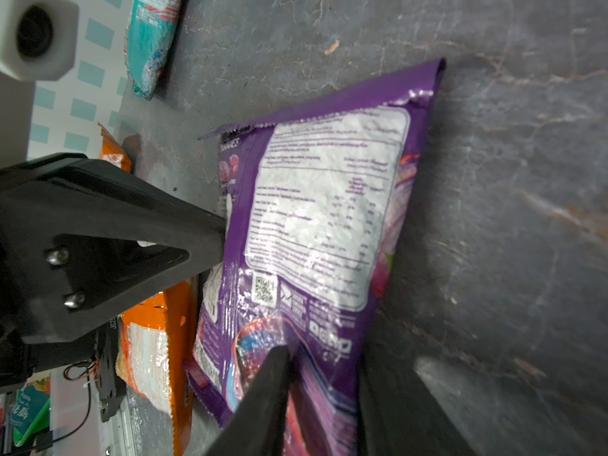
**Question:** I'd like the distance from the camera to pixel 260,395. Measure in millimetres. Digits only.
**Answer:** 75

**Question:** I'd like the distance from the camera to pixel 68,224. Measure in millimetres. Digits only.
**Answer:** 108

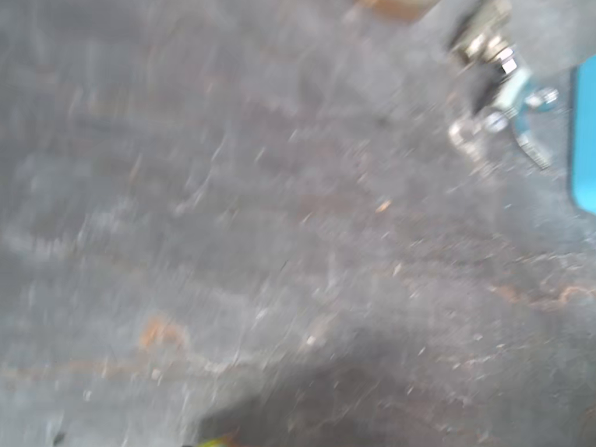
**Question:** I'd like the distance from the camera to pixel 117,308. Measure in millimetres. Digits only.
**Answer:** 191

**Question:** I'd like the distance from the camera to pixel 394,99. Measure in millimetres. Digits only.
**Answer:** 261

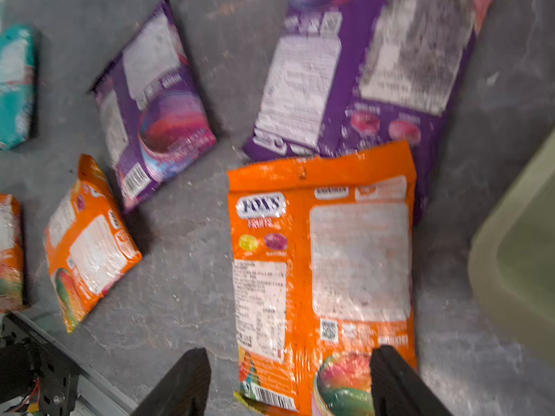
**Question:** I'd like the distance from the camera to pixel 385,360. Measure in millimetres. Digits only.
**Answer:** 82

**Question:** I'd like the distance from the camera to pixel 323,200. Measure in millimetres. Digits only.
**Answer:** 179

